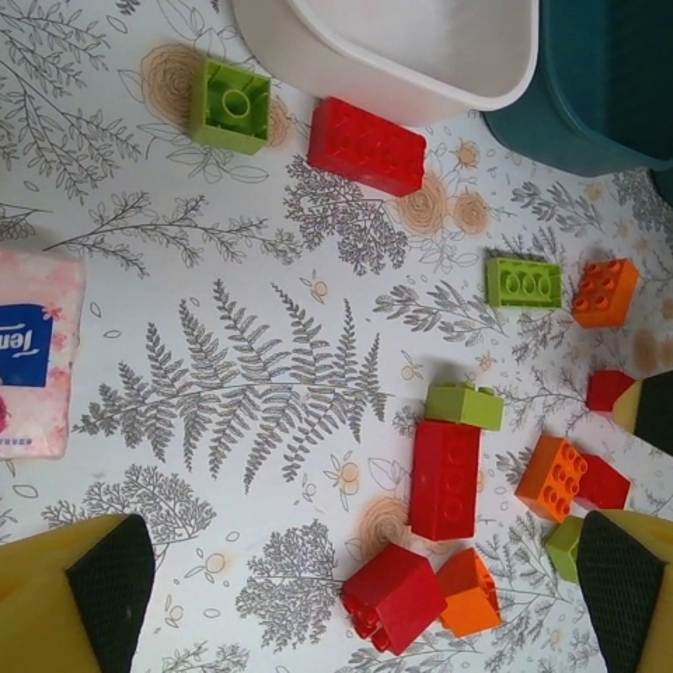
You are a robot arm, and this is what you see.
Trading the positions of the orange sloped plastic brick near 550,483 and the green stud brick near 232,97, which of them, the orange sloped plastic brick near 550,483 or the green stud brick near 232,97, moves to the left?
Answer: The orange sloped plastic brick
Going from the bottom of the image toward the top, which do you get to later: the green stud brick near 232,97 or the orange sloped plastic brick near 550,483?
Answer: The green stud brick
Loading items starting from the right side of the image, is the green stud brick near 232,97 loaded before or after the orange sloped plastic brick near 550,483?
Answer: After
